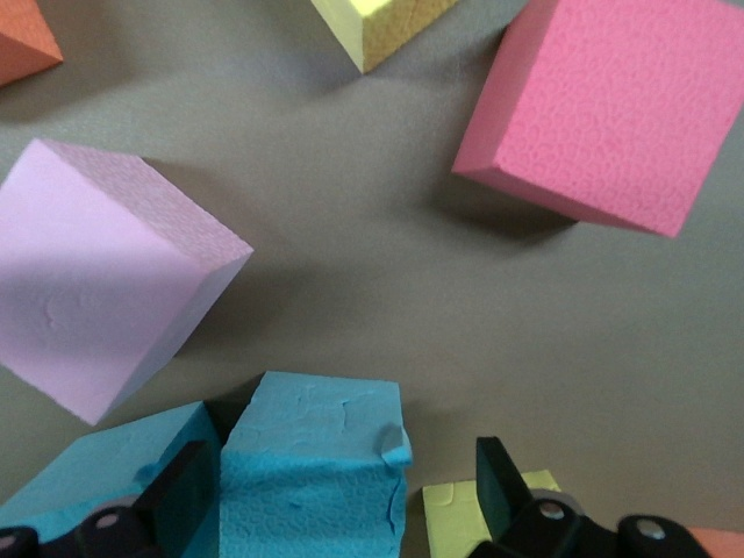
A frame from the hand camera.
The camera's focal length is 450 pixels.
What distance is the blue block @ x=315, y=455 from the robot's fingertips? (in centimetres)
2.4 cm.
